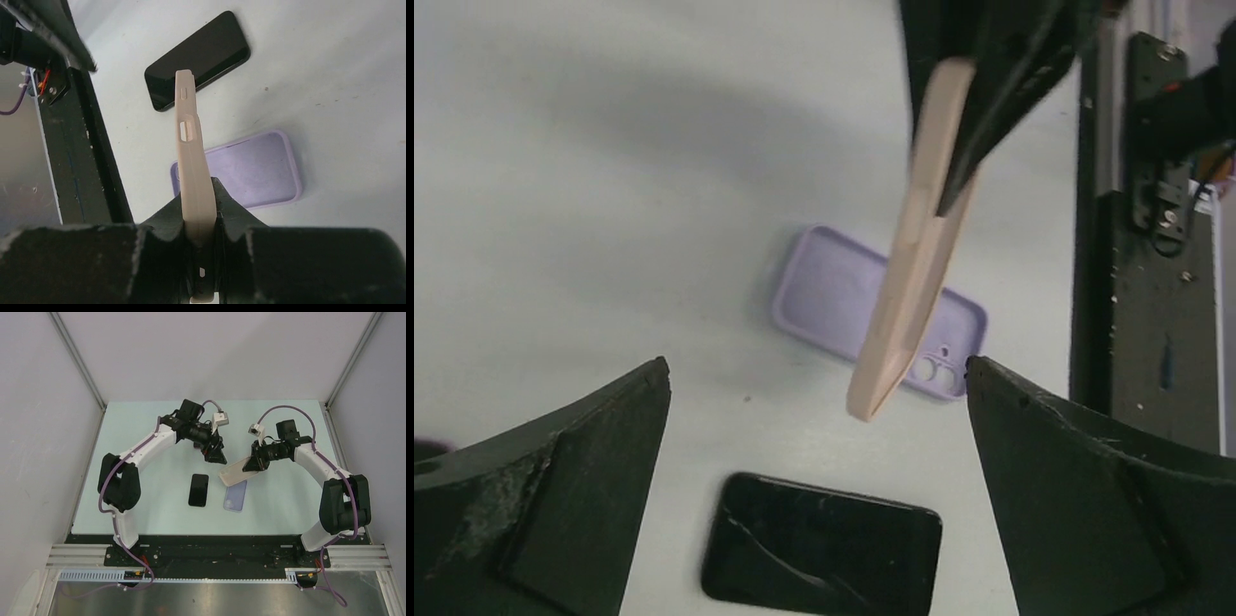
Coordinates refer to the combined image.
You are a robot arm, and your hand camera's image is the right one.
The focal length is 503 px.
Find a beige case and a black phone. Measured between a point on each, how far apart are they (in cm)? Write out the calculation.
Beige case: pixel (909, 283), depth ≈ 18.9 cm
Black phone: pixel (822, 546), depth ≈ 30.1 cm
Difference across the image ≈ 15.5 cm
Depth difference = 30.1 − 18.9 = 11.2 cm
Total distance = √(difference across the image² + depth difference²) = √(15.5² + 11.2²) = 19.1 cm
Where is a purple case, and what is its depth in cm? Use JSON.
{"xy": [825, 289], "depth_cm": 33.5}
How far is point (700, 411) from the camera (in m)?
0.30
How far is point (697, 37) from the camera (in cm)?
33.7
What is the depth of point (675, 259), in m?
0.31
